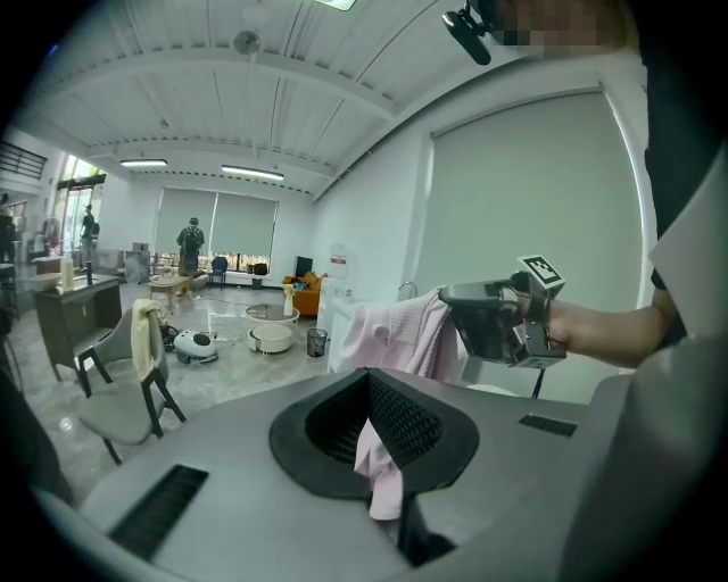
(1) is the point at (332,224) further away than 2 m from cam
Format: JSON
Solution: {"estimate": true}
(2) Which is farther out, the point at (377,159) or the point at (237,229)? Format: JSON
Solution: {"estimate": "point at (237,229)"}
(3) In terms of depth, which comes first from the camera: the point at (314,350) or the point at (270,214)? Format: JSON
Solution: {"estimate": "point at (314,350)"}
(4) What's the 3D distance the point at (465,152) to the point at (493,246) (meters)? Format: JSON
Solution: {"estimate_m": 0.91}
